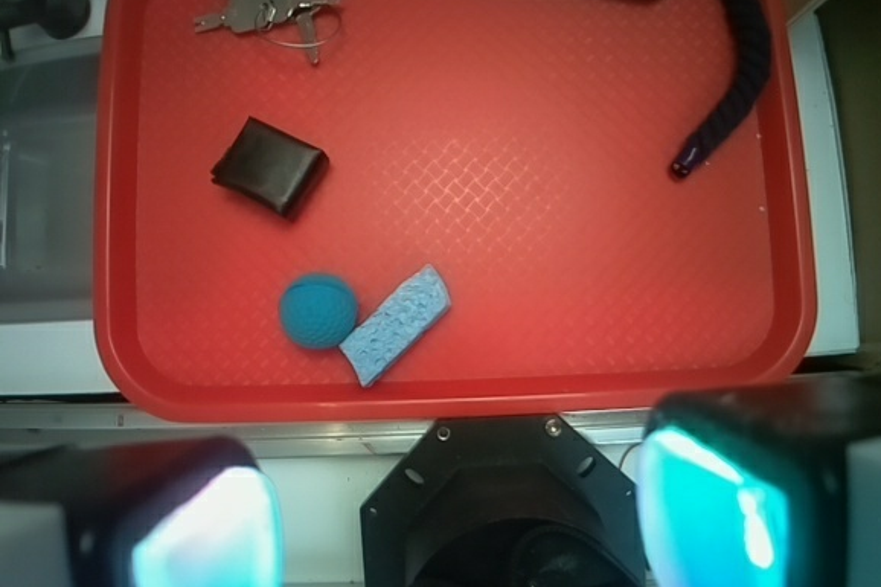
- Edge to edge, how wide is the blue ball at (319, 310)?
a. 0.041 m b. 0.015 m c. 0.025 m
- a
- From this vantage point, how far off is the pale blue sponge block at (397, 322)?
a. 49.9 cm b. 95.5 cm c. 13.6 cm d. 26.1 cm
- d
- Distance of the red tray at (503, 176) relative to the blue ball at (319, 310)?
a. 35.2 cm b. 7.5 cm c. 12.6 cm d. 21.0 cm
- c
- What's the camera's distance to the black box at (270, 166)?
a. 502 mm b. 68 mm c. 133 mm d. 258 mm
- d
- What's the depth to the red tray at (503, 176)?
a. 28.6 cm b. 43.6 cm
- a
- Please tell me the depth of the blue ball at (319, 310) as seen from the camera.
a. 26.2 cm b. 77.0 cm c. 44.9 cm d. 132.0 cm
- a
